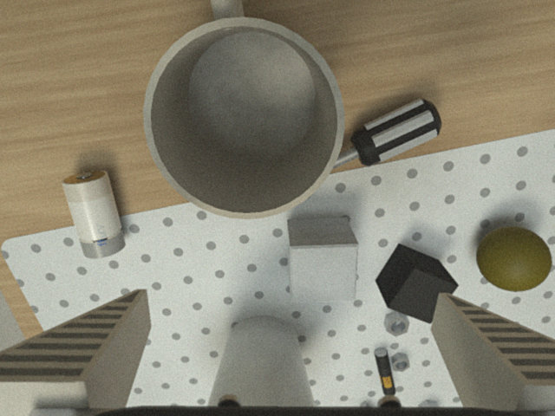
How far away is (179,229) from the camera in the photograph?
0.877 feet

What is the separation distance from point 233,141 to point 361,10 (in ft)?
0.340

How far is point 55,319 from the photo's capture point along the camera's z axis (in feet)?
0.964

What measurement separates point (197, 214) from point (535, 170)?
225 mm

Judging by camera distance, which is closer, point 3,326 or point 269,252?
point 269,252

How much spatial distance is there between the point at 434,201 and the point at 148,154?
7.49 inches

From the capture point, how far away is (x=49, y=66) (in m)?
0.226

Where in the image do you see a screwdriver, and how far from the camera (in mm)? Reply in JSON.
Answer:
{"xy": [393, 133], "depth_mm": 220}

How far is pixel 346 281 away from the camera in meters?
0.239

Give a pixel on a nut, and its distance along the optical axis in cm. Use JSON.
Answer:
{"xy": [397, 328], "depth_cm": 30.0}

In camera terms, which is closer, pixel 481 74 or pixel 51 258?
pixel 481 74

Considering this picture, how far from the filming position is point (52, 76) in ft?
0.749

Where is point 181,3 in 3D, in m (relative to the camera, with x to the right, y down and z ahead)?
(-0.053, -0.113, 0.215)

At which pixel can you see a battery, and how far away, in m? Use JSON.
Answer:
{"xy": [94, 213], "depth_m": 0.235}

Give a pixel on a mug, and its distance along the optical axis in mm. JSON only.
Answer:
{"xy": [244, 116], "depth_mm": 236}

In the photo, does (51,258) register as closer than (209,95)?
No

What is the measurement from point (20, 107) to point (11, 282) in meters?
0.129

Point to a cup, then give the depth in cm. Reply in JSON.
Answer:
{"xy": [263, 366], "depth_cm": 24.2}

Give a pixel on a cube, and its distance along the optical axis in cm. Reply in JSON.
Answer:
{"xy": [322, 260], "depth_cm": 23.3}

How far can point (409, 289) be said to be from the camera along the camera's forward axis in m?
0.250

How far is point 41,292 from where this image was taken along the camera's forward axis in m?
0.284

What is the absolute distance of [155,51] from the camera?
22.4cm

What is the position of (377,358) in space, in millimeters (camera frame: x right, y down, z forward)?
(78, 117, 304)
